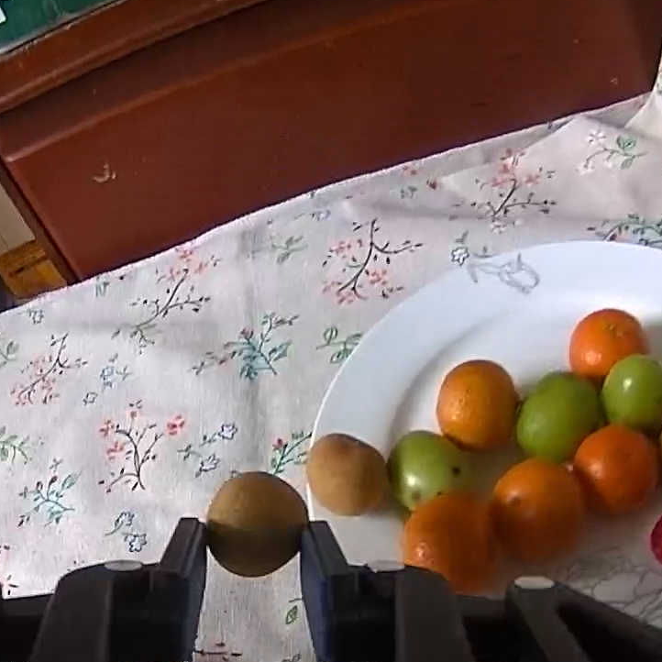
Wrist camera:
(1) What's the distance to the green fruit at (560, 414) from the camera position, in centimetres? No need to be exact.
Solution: 22 centimetres
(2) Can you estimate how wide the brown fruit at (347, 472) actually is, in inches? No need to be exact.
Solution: 1 inch
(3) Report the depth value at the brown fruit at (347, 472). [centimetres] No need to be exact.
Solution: 23 centimetres
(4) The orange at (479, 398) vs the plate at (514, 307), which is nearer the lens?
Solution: The orange
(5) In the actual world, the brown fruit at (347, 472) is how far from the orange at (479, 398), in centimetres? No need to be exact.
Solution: 5 centimetres
